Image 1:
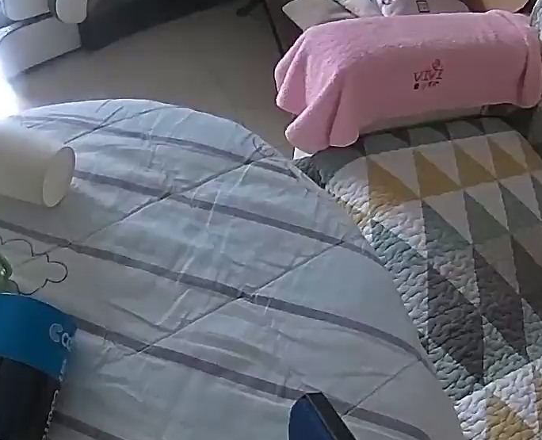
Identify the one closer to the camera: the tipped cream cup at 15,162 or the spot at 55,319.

The spot at 55,319

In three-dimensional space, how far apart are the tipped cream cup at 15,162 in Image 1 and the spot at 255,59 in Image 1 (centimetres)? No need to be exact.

~154 cm

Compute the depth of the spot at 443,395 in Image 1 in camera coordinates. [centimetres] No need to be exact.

~35 cm

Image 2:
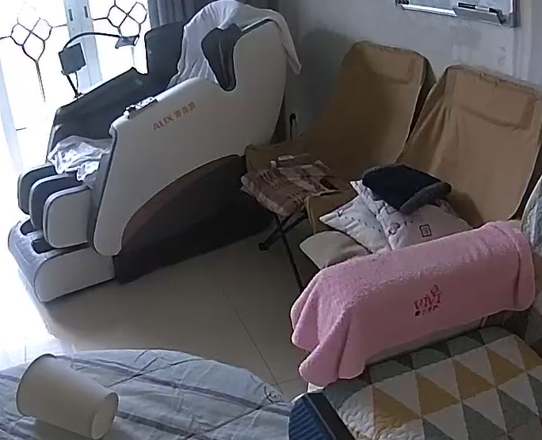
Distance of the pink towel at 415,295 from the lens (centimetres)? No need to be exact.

~99 cm

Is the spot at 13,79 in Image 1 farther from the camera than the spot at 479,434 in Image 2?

Yes

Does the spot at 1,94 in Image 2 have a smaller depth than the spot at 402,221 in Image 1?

No

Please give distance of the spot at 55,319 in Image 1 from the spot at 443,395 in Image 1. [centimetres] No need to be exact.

~29 cm

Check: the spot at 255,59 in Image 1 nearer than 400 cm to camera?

Yes

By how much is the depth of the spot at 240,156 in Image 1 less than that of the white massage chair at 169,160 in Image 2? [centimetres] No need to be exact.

140 cm

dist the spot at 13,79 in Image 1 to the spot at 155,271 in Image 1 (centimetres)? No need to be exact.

~166 cm

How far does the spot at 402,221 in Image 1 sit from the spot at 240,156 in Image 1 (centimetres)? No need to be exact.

~49 cm

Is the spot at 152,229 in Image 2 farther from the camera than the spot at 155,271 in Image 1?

Yes

